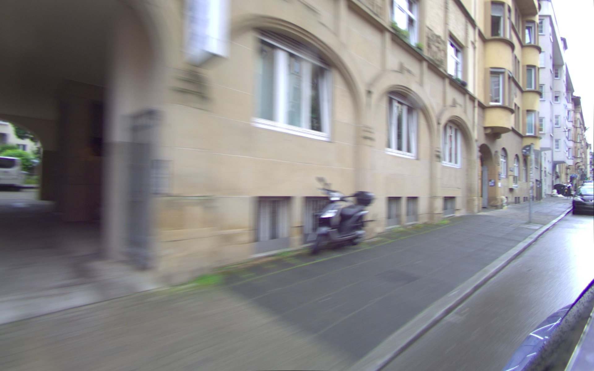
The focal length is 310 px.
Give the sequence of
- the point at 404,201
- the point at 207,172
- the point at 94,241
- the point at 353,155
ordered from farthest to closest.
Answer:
the point at 404,201
the point at 353,155
the point at 94,241
the point at 207,172

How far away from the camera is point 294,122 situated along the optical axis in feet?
20.8

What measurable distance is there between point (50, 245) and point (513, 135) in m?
23.3

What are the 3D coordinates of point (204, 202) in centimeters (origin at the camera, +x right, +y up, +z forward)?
(-121, -28, 421)

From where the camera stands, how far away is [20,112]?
11.7 m

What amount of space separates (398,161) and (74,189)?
8799mm

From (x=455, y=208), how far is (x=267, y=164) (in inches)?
377

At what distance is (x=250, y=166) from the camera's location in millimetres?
4987

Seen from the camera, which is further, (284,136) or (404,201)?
(404,201)

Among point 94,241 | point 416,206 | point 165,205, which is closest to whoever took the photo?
point 165,205

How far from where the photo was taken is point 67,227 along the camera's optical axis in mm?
7319

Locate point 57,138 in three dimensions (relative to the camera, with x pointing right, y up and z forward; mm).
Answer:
(-7196, 1291, 9388)

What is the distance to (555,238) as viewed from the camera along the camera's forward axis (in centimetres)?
851

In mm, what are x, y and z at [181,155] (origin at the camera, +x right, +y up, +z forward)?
(-1461, 329, 4005)

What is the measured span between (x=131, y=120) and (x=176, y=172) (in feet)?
4.64

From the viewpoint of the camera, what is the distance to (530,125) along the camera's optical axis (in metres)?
22.3

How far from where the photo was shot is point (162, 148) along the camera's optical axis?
4.08 metres

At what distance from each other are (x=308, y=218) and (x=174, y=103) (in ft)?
10.4

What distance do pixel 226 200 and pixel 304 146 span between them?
1983 mm

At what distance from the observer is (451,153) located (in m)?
13.0

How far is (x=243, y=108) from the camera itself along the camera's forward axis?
16.1 ft

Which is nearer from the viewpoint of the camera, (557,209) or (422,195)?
(422,195)

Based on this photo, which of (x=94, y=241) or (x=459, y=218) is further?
(x=459, y=218)
